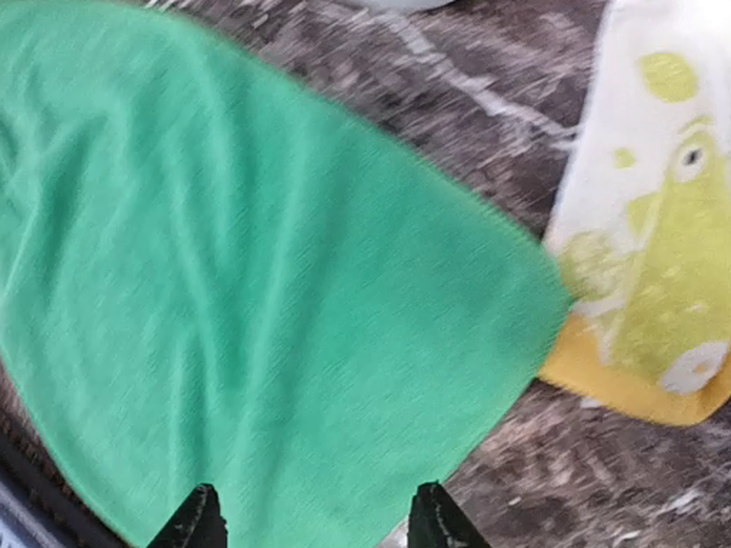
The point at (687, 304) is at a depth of 20 cm.
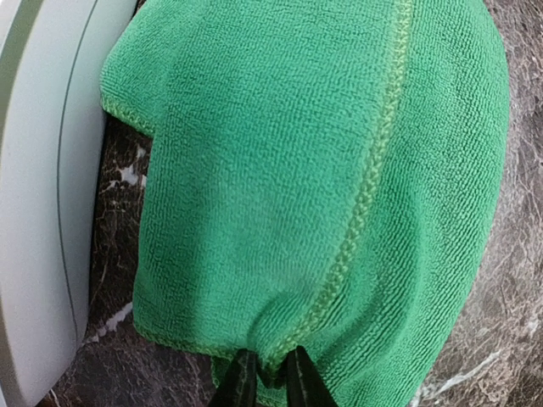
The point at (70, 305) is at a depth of 10 cm.
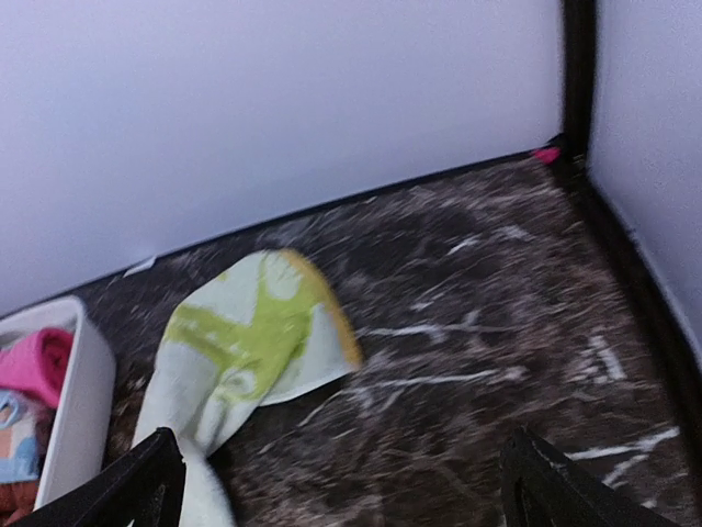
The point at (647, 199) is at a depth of 27 cm.
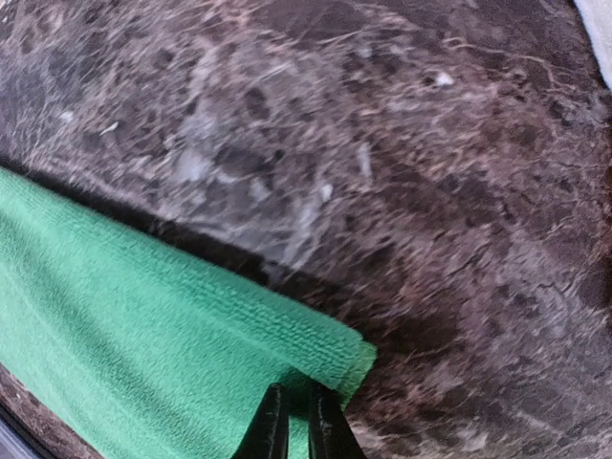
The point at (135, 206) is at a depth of 10 cm.
